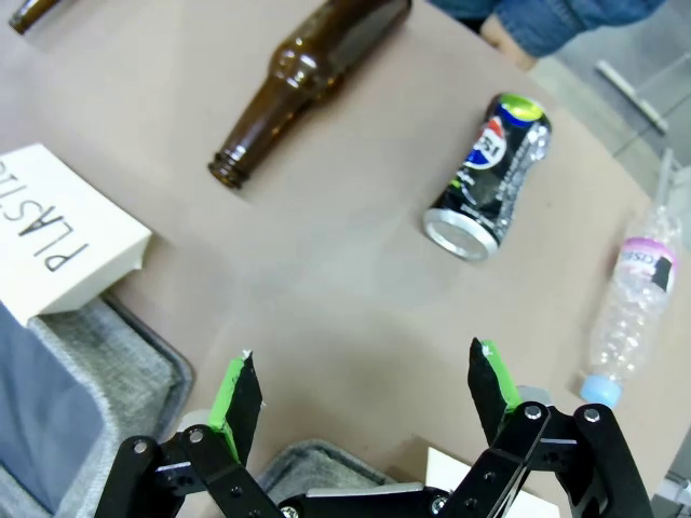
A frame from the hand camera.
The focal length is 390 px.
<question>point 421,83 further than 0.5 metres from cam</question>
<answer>Nope.</answer>
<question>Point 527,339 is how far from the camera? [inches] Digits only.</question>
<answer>8.7</answer>
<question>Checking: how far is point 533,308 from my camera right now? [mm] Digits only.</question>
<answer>225</answer>
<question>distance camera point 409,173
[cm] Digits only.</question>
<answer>23.2</answer>
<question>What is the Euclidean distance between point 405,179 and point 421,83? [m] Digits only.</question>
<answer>0.078</answer>
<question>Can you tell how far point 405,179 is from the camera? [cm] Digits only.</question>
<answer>23.0</answer>
